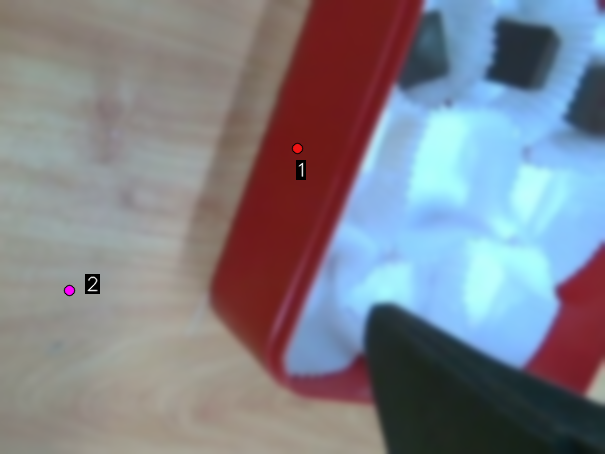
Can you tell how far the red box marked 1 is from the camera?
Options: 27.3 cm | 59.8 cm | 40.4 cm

27.3 cm

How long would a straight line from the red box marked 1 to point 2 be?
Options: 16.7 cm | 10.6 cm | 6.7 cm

10.6 cm

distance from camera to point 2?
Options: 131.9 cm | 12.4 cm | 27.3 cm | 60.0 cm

27.3 cm

